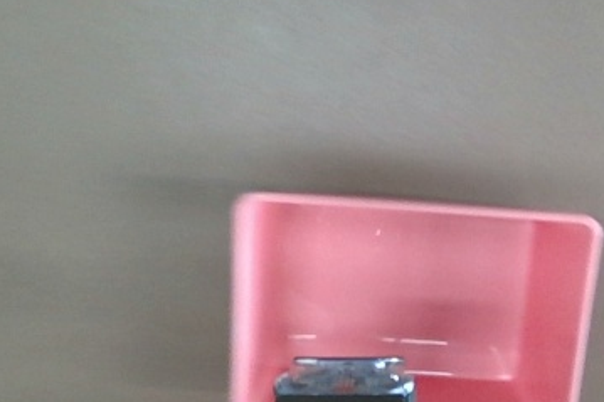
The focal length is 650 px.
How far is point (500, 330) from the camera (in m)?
0.340
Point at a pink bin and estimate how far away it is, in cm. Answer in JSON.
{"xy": [473, 293], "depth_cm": 33.5}
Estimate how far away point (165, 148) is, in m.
0.318
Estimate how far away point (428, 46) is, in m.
0.310
